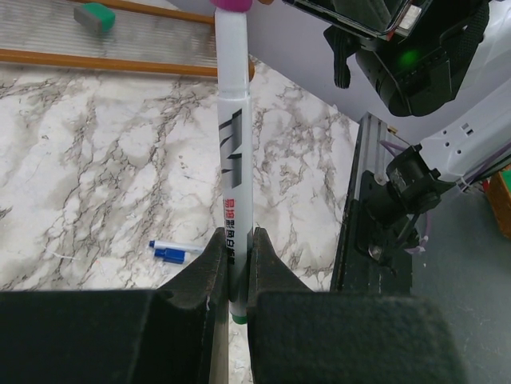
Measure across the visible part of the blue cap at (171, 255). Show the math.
True size ≈ 3.2 cm
Endpoints: (155, 253), (183, 257)
Apparent size = √((183 − 155)² + (257 − 253)²) = 28 px
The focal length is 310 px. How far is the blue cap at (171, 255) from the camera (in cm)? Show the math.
Distance = focal length × true size / apparent size = 310 × 3.2 / 28 = 35.4 cm
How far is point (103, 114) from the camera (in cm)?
43.6
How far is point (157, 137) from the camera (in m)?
0.454
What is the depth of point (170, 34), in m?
0.606
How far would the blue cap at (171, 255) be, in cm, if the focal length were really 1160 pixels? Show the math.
Distance = focal length × true size / apparent size = 1160 × 3.2 / 28 = 132.6 cm
